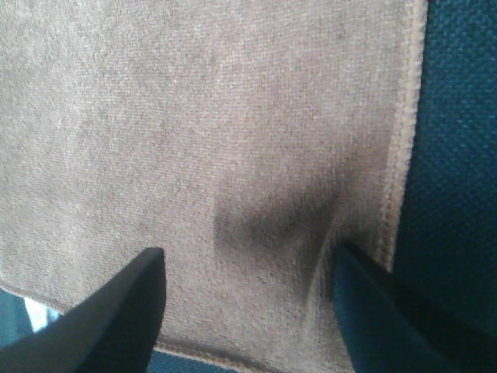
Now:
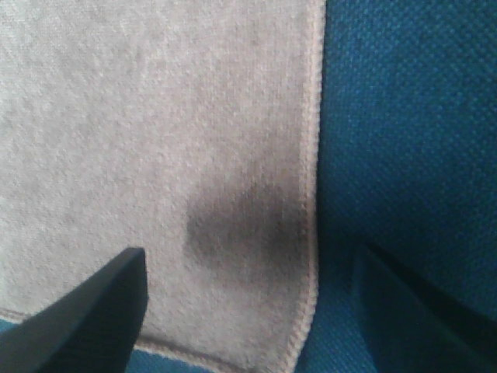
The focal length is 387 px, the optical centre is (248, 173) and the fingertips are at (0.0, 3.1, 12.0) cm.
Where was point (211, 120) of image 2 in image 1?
[288, 125]
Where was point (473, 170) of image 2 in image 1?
out of view
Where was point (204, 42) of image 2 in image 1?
[283, 40]
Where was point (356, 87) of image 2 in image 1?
[468, 81]
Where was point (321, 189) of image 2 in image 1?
[410, 200]
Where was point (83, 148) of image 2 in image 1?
[157, 155]
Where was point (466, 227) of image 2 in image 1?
out of view
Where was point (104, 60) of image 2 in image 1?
[177, 66]
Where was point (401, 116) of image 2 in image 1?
out of view
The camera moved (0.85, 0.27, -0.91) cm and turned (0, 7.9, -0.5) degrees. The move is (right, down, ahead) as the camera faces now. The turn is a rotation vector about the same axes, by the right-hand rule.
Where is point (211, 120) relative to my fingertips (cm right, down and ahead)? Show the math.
In image 1: (288, 125)
Lens distortion: small
Corrected for the turn = (288, 125) rotated by (0, -7.9, 0.5) degrees = (235, 125)
Parallax in x = 235 − 211 = 24 px
Pixels from centre = 235 − 248 = -13 px
Depth = (focal length × move right − pixels from centre × move ahead) ÷ parallax = (387 × 0.85 − (-13) × (-0.91)) ÷ 24 = (328.95 − 11.83) ÷ 24 = 317.12 ÷ 24 = 13.2 cm
Right of the camera = (x − centre x) × depth ÷ focal length = (211 − 248) × 13.2 ÷ 387 = -1.3 cm
Down from the camera = (y − centre y) × depth ÷ focal length = (120 − 173) × 13.2 ÷ 387 = -1.8 cm
From the fingertips = (right, down, depth) − fingertips = (-1.3, -1.8, 13.2) − (0.0, 3.1, 12.0) = (-1.3, -4.9, 1.2) cm
Between the fingers? no
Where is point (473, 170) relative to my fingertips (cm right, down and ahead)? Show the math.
In image 1: out of view, so can't triangulate
Depth by eye ≈ 10.7 cm
Right of the camera = (x − centre x) × depth ÷ focal length = (473 − 248) × 10.7 ÷ 387 = 6.2 cm
Down from the camera = (y − centre y) × depth ÷ focal length = (170 − 173) × 10.7 ÷ 387 = -0.1 cm
From the fingertips = (right, down, depth) − fingertips = (6.2, -0.1, 10.7) − (0.0, 3.1, 12.0) = (6.2, -3.2, -1.3) cm
Between the fingers? no
